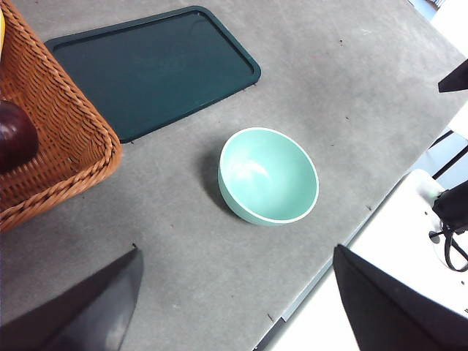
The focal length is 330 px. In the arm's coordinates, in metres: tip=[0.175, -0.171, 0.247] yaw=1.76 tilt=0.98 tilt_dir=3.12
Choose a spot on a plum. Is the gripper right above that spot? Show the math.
Plum: pixel (14, 135)
Spot straight below the gripper: (165, 341)
Offset right in the image ≈ -0.153 m
Offset up in the image ≈ 0.141 m
Image right, in the arm's axes = (cos(yaw), sin(yaw)) = (cos(1.76), sin(1.76)) = (-0.188, 0.982)
Image up, in the arm's axes = (-sin(yaw), cos(yaw)) = (-0.982, -0.188)
Move = offset right * image right + offset up * image up = -0.153 * (-0.188, 0.982) + 0.141 * (-0.982, -0.188) = (-0.110, -0.177) m
New position = tip + move = (0.175, -0.171) + (-0.110, -0.177) = (0.065, -0.348) m
Length of the move = sqrt((-0.110)^2 + (-0.177)^2) = 0.208 m
Lined up (within 0.02 m)? 0.208 >= 0.02, so no
